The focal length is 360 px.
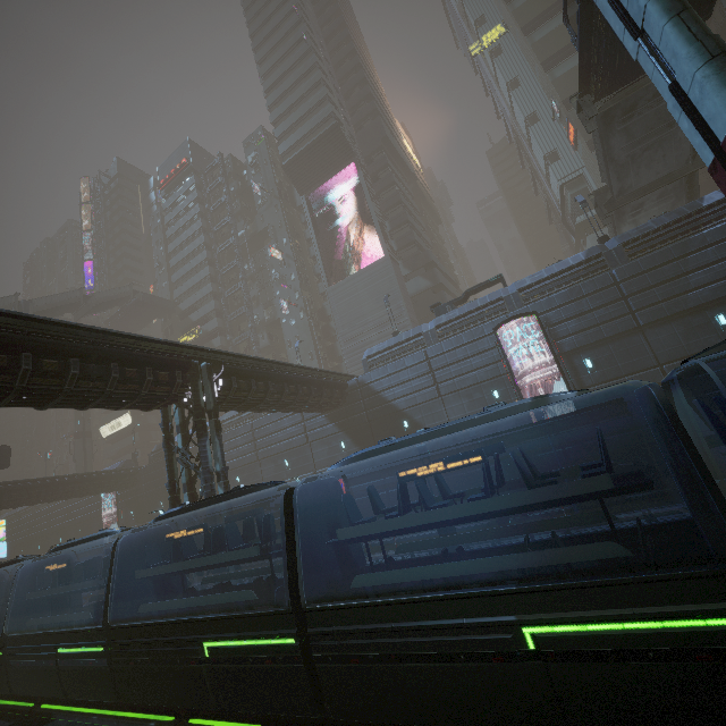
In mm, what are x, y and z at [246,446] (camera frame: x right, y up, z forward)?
(-10831, -7766, 33812)

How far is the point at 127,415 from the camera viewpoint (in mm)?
64375

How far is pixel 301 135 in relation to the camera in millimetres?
47156

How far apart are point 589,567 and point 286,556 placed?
21.4ft

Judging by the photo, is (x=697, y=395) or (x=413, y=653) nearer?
(x=413, y=653)

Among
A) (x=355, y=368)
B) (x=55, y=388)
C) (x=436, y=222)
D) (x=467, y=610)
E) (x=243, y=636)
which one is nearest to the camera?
(x=467, y=610)

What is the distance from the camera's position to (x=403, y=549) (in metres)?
9.75

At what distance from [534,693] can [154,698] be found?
10944 mm

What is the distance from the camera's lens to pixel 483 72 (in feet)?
195

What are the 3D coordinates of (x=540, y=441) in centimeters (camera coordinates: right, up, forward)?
(1062, -472, 2172)

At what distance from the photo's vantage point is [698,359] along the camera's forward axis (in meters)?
6.17

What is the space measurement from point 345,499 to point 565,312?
19.3 m

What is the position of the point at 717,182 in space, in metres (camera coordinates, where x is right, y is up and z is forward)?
(10.01, 5.11, 10.25)

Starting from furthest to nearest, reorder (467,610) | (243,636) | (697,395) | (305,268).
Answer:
(305,268)
(697,395)
(243,636)
(467,610)

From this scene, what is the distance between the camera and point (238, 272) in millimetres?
53531

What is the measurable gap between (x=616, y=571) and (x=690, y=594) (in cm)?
269

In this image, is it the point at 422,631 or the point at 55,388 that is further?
the point at 55,388

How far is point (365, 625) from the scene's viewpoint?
7.44 meters

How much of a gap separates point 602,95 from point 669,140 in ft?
19.8

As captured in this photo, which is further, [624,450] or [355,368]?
[355,368]

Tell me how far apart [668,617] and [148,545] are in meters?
14.0

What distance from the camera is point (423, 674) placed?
6.79 m

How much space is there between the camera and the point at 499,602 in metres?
6.28
